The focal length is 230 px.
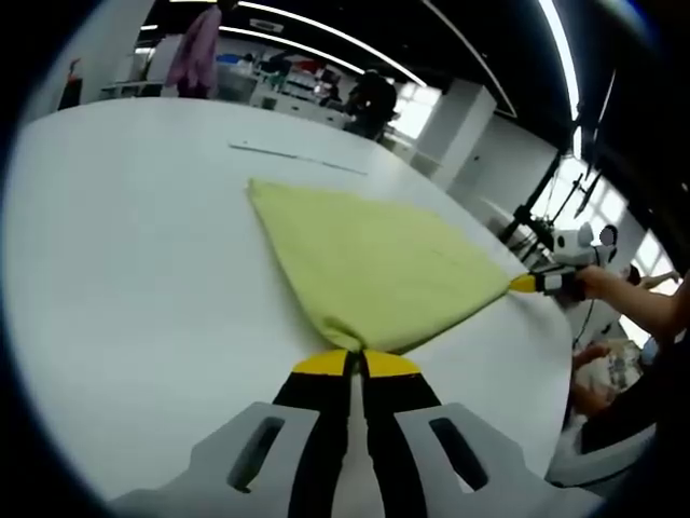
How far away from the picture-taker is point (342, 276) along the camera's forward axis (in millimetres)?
166

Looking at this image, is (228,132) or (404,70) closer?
(228,132)

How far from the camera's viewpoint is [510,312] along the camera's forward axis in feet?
0.899

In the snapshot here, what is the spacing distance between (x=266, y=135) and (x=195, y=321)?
45.0cm

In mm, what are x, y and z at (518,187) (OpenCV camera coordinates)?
(3184, -1305, 3476)

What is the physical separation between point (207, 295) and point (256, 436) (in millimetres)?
97

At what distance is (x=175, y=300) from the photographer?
100 mm

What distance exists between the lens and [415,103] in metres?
4.514

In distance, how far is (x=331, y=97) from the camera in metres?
3.625

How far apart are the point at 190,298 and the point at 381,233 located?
0.206 metres

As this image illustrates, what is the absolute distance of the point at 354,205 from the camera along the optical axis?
0.294 meters

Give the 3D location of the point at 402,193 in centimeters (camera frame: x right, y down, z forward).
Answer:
(10.5, -13.1, 47.7)

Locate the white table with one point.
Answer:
[129,259]

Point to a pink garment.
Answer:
(195, 55)

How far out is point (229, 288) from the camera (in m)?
0.126

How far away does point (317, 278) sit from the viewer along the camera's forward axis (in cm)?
15.5

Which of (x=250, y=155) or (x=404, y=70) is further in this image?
(x=404, y=70)

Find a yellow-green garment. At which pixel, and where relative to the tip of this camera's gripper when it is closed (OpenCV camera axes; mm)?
(372, 266), offset (18, -40, 73)

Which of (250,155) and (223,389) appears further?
(250,155)

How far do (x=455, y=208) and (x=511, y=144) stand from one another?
4.538 m
